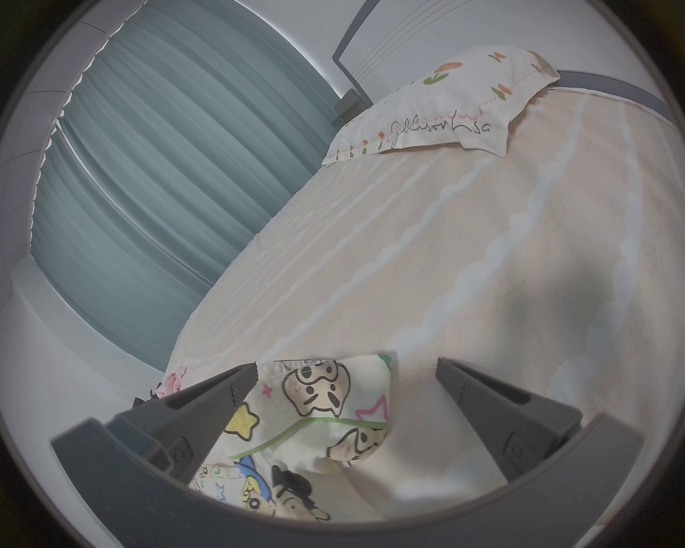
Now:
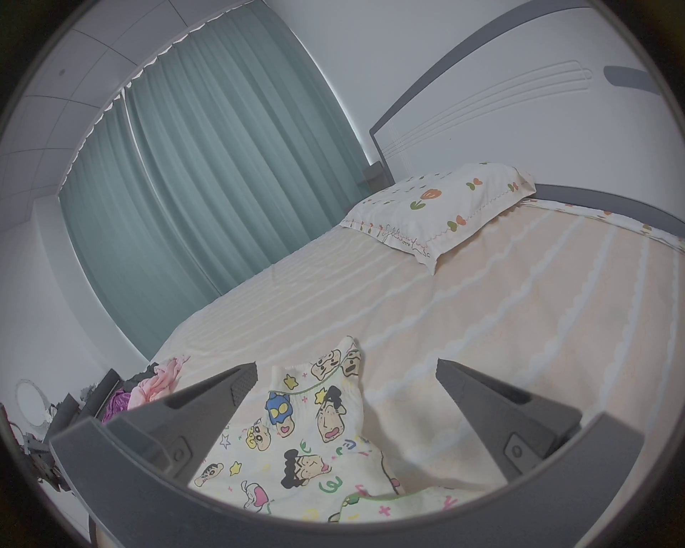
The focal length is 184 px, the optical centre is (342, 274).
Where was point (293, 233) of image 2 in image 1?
[273, 197]
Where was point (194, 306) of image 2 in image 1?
[192, 306]
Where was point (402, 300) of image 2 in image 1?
[480, 196]
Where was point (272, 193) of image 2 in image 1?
[236, 157]
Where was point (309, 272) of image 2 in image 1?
[298, 221]
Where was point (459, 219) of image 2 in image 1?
[502, 88]
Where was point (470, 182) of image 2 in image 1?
[492, 55]
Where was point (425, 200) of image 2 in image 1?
[444, 71]
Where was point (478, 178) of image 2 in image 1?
[499, 53]
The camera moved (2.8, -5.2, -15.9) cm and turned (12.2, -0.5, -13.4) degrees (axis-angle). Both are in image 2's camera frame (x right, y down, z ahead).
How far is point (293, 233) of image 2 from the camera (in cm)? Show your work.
Same point in image 1: (273, 197)
Lens distortion: too large to triangulate
Estimated depth ≈ 143.8 cm
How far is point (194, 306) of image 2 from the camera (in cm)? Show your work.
Same point in image 1: (192, 306)
Lens distortion: too large to triangulate
Estimated depth ≈ 144.8 cm
